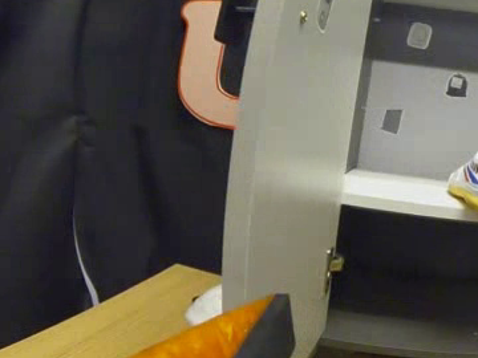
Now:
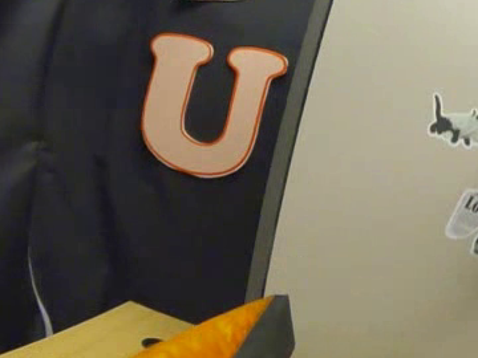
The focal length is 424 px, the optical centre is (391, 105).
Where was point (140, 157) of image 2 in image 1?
[179, 118]
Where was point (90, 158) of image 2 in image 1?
[130, 127]
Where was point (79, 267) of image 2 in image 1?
[123, 236]
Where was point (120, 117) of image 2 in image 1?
[156, 84]
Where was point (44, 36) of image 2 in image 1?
[75, 15]
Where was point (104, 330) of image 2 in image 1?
[148, 296]
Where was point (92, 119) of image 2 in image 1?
[128, 90]
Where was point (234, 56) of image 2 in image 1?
hidden
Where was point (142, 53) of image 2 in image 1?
[174, 20]
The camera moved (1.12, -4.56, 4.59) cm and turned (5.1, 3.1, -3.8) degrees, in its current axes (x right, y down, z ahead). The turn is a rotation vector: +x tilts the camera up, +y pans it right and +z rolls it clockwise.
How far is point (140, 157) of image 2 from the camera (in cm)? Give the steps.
Same point in image 1: (179, 118)
Lens distortion: too large to triangulate
Estimated depth ≈ 79.6 cm
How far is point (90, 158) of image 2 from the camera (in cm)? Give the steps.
Same point in image 1: (130, 127)
Lens distortion: too large to triangulate
Estimated depth ≈ 77.3 cm
